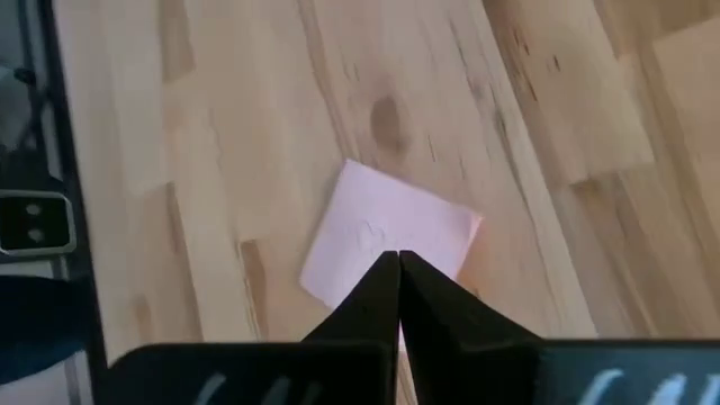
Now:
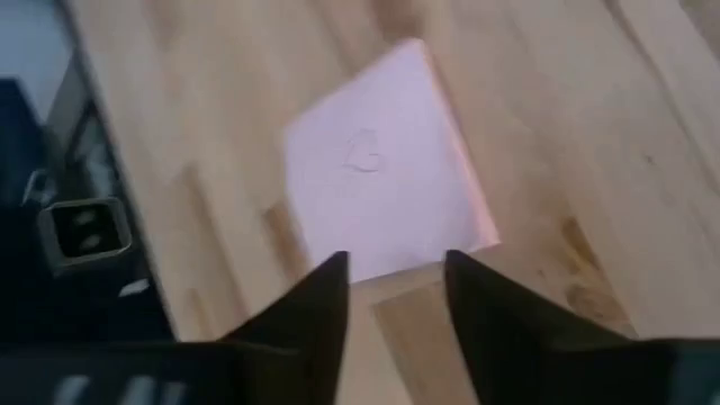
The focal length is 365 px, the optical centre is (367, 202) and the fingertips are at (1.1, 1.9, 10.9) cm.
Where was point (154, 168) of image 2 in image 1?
[124, 177]
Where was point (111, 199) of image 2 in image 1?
[63, 195]
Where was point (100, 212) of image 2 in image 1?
[47, 206]
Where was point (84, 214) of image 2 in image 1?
[34, 206]
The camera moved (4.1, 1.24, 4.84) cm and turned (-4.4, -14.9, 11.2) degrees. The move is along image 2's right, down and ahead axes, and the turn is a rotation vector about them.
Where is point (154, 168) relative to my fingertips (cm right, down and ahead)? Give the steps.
In image 1: (124, 177)
Lens distortion: small
Without the rotation = (124, 177) rotated by (4.4, 14.9, -11.2) degrees = (239, 187)
Disparity in x = 239 - 154 = 85 px
Pixels from centre = 239 - 367 = -128 px
Depth = (focal length * move right - pixels from centre * move ahead) / disparity = (365 * 4.1 - (-128) * 4.84) / 85 = (1496.5 - (-619.52)) / 85 = 2116.02 / 85 = 24.9 cm
Right of the camera ≈ -14.7 cm
Down from the camera ≈ -2.3 cm
From the fingertips = (right, down, depth) - fingertips = (-14.7, -2.3, 24.9) - (1.1, 1.9, 10.9) = (-15.8, -4.2, 14.0) cm
Would closing now pinch that exact spot? no
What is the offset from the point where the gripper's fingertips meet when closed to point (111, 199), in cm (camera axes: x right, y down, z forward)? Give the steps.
In image 1: (63, 195)
Lens distortion: small
Without the rotation = (63, 195) rotated by (4.4, 14.9, -11.2) degrees = (199, 212)
Disparity in x = 199 - 111 = 88 px
Pixels from centre = 199 - 367 = -168 px
Depth = (focal length * move right - pixels from centre * move ahead) / disparity = (365 * 4.1 - (-168) * 4.84) / 88 = (1496.5 - (-813.12)) / 88 = 2309.62 / 88 = 26.2 cm
Right of the camera ≈ -18.6 cm
Down from the camera ≈ -0.2 cm
From the fingertips = (right, down, depth) - fingertips = (-18.6, -0.2, 26.2) - (1.1, 1.9, 10.9) = (-19.7, -2.1, 15.3) cm
Would closing now pinch that exact spot? no
